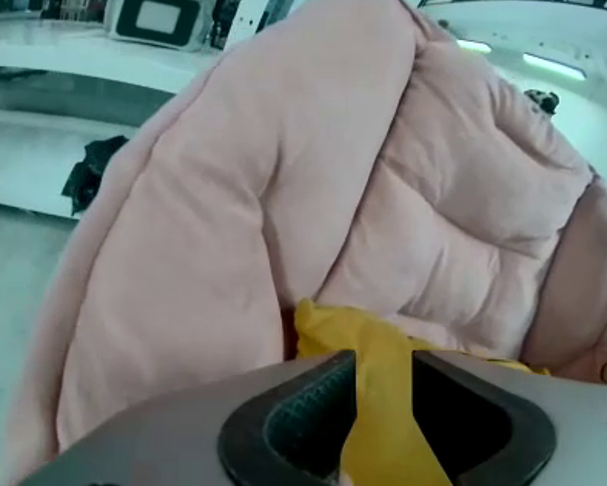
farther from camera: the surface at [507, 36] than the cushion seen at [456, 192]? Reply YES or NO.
YES
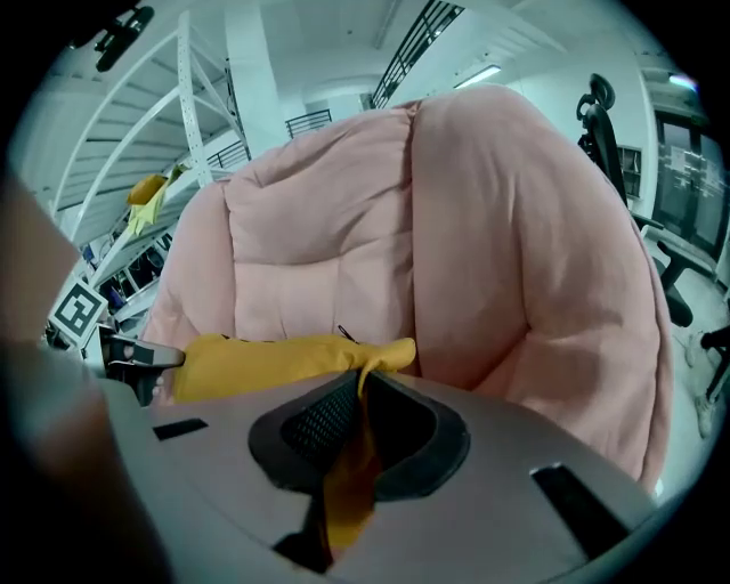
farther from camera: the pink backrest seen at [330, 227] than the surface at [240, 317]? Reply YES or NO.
NO
